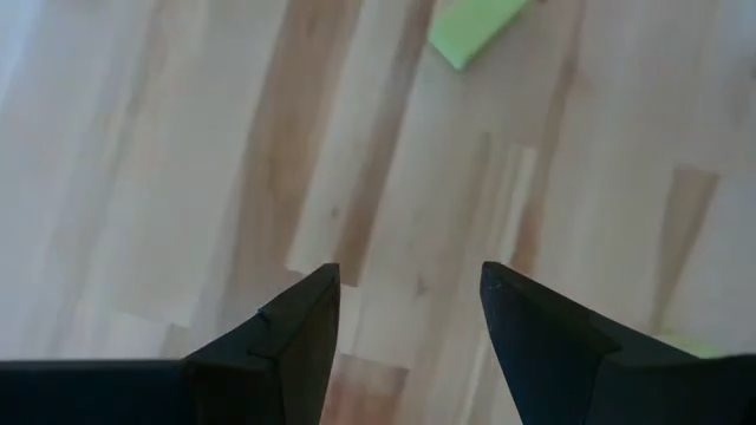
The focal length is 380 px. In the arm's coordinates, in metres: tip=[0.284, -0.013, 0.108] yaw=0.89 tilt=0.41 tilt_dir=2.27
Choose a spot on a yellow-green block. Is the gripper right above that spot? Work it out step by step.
Yellow-green block: at (470, 21)
Spot straight below the gripper: (382, 258)
Error right in the image ≈ 0.056 m
Error up in the image ≈ 0.147 m
Image right, in the arm's axes = (cos(yaw), sin(yaw)) = (cos(0.89), sin(0.89)) = (0.629, 0.777)
Image up, in the arm's axes = (-sin(yaw), cos(yaw)) = (-0.777, 0.629)
Move = error right × image right + error up × image up = 0.056 × (0.629, 0.777) + 0.147 × (-0.777, 0.629) = (-0.079, 0.136) m
New position = tip + move = (0.284, -0.013) + (-0.079, 0.136) = (0.205, 0.123) m
Length of the move = √((-0.079)² + 0.136²) = 0.157 m
Lined up (within 0.02 m)? 0.157 ≥ 0.02, so no
